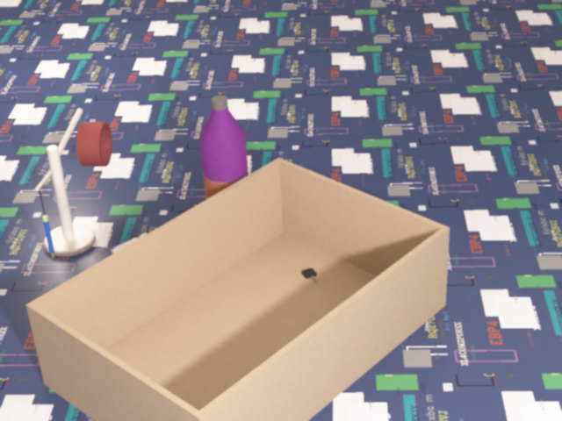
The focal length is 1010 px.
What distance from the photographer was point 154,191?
2.219 metres

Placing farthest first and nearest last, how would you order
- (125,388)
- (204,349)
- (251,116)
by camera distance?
(251,116)
(204,349)
(125,388)

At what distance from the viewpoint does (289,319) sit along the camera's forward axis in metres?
1.815

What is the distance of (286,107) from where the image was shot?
99.80 inches

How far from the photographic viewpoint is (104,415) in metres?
1.591

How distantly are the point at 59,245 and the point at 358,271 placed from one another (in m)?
0.606

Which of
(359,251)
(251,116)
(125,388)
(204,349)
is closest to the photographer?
(125,388)

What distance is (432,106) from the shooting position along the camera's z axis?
98.49 inches

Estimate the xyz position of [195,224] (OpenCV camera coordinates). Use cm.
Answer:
(-15.6, 2.6, 184.2)

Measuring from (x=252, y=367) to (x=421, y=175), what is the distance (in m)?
0.713

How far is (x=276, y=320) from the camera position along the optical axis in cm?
181.5

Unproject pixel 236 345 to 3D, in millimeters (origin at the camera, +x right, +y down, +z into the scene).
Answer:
(-77, 235, 1763)

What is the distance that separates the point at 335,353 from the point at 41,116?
1273mm

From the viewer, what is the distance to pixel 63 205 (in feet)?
6.570

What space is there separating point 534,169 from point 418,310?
62.1 cm

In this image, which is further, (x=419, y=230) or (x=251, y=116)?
(x=251, y=116)

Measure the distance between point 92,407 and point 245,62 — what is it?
4.554ft

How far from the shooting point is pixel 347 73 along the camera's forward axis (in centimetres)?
268.8

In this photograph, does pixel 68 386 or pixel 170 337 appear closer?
pixel 68 386

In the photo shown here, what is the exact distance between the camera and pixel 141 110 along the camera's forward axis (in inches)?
100.80

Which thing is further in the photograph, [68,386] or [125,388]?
[68,386]

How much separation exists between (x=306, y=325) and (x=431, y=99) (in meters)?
0.942

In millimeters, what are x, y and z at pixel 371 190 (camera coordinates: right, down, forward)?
(196, -43, 2180)
